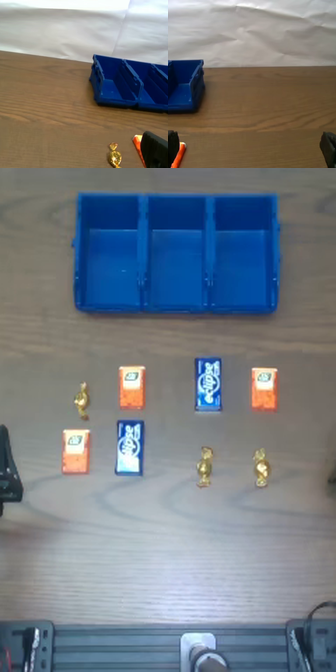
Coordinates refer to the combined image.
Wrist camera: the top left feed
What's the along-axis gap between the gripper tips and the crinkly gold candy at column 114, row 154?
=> about 12.7cm
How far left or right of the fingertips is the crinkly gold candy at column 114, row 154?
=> right: 8.5cm
